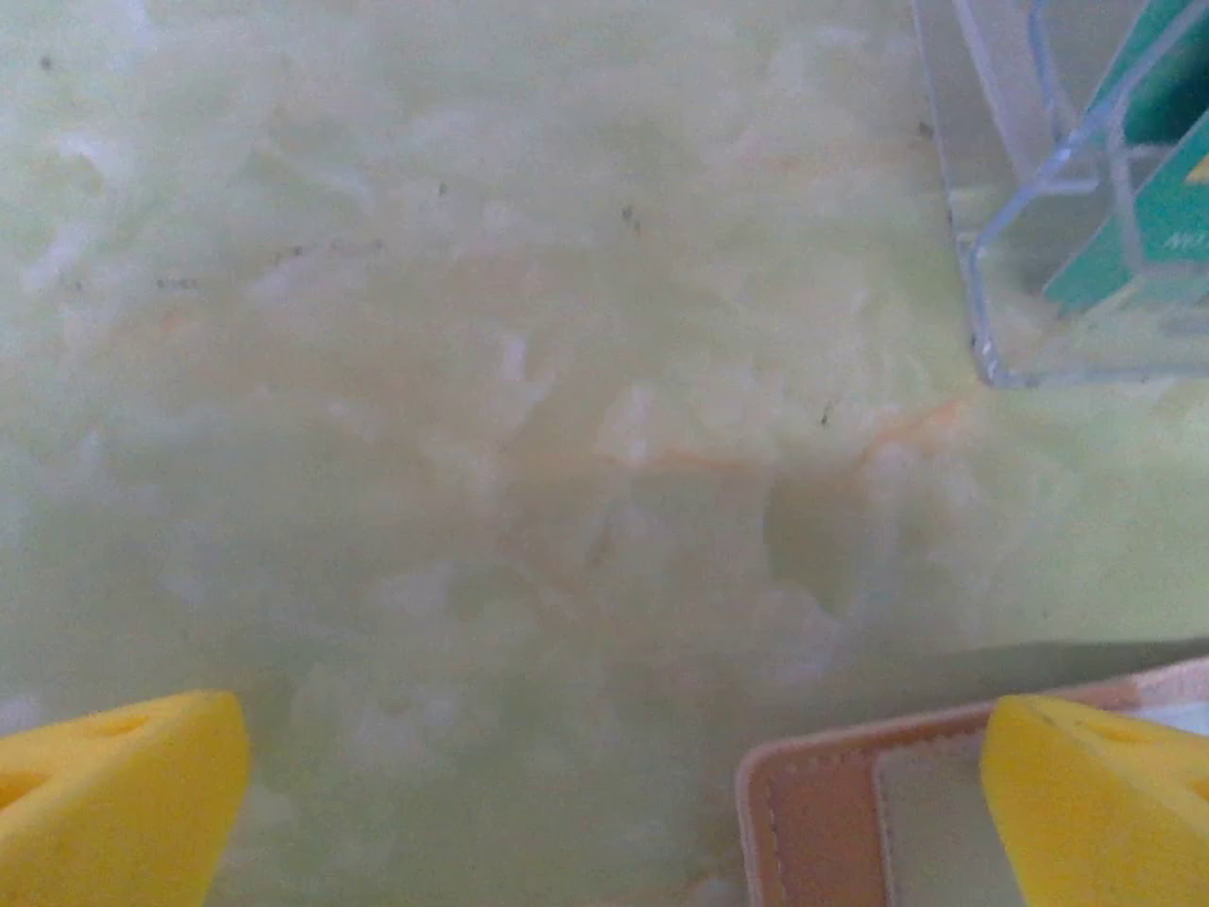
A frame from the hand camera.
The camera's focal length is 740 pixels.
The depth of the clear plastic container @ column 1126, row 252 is 0.107 m.
